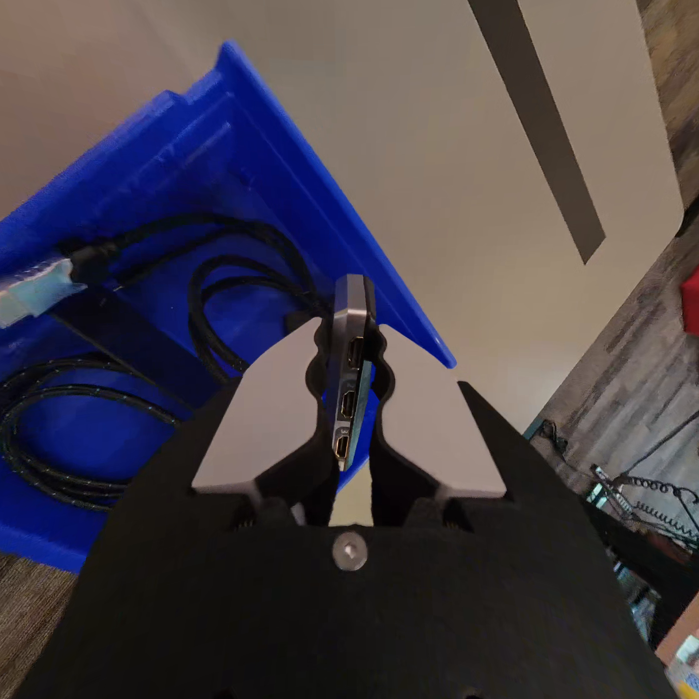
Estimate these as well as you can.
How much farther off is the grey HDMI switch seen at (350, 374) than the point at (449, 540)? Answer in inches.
Looks like 3.0 in.

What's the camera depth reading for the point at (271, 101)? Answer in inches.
It's roughly 5.2 in from the lens.

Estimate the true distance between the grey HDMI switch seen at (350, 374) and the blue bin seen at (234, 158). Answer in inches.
Roughly 7.0 in.

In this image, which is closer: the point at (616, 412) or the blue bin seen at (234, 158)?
The blue bin seen at (234, 158) is closest.

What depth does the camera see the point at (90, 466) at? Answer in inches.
About 9.2 in.

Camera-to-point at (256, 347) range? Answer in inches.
Maybe 10.1 in.

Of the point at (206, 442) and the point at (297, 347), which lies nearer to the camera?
The point at (206, 442) is the nearer one.

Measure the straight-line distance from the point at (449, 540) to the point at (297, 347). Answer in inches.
Straight line: 2.9 in.

